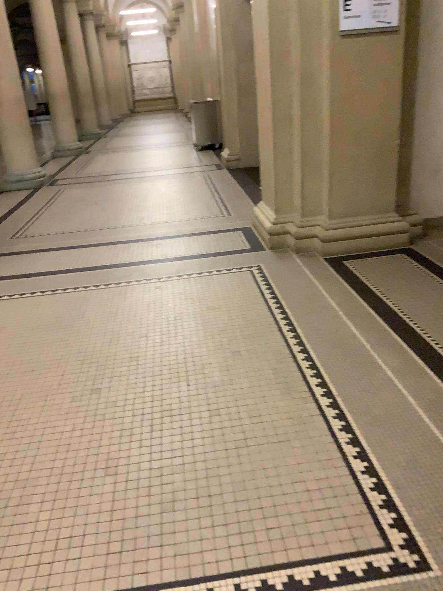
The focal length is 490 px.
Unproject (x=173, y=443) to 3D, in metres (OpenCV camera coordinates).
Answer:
(-0.20, 0.64, 2.04)

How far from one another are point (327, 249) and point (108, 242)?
6.96ft

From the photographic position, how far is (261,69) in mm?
4012

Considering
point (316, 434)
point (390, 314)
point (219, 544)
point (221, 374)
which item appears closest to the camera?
point (219, 544)

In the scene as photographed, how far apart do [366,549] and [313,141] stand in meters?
3.04

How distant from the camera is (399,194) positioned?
414cm

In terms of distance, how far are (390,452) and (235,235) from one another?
3.03m

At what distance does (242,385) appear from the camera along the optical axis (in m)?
2.38

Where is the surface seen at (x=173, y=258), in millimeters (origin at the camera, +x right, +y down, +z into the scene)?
(-405, -260, 4203)

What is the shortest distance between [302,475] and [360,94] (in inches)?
112

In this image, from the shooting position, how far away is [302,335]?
279 cm

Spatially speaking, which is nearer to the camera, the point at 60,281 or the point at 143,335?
the point at 143,335

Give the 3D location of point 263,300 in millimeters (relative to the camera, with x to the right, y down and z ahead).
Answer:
(283, 74, 3270)

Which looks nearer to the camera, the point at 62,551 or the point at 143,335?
the point at 62,551

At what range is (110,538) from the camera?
163 cm

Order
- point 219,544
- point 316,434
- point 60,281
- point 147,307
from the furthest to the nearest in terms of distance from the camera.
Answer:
point 60,281, point 147,307, point 316,434, point 219,544

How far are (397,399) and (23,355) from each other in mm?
2041

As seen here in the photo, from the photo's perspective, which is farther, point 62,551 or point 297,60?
point 297,60

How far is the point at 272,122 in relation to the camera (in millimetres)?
4164

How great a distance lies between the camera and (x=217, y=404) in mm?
2262

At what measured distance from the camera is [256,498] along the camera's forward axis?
5.67ft

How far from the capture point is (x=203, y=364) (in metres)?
2.59

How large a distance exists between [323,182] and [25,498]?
9.95 feet
